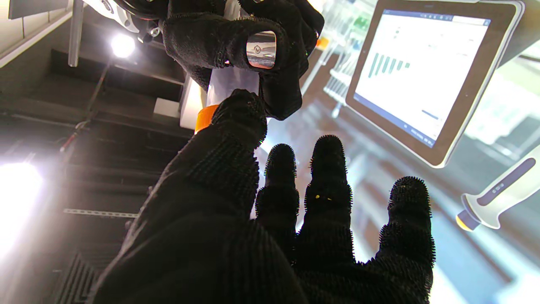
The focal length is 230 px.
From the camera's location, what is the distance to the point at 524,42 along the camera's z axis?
46.5 centimetres

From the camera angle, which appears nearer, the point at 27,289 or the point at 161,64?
the point at 27,289

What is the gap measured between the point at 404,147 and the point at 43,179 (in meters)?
3.523

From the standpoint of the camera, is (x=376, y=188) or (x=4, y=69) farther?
(x=4, y=69)

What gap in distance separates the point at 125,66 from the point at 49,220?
301.4cm

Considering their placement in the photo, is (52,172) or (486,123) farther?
(52,172)

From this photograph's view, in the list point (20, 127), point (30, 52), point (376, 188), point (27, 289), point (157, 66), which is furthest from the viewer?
point (157, 66)

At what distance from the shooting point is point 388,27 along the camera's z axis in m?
0.743

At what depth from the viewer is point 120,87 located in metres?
4.315

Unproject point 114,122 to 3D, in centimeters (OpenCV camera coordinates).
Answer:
(-228.5, -43.3, 341.6)

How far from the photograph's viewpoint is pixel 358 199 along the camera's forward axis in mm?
716

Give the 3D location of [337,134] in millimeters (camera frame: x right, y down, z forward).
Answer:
(254, -61, 834)

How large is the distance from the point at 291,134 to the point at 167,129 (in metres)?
3.409

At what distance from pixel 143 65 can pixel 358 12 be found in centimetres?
456.8

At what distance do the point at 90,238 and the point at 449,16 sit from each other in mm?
3040

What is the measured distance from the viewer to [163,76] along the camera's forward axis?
4440 mm

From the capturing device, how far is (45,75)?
12.147ft

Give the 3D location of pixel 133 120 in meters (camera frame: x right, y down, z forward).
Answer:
(-2.131, -0.496, 3.654)

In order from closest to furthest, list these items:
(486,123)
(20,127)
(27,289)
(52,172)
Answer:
(486,123) < (27,289) < (52,172) < (20,127)

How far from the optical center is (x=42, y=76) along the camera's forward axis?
11.923ft

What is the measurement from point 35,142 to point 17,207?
1058mm

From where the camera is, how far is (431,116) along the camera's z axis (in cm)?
58.8

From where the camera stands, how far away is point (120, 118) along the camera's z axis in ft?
11.656
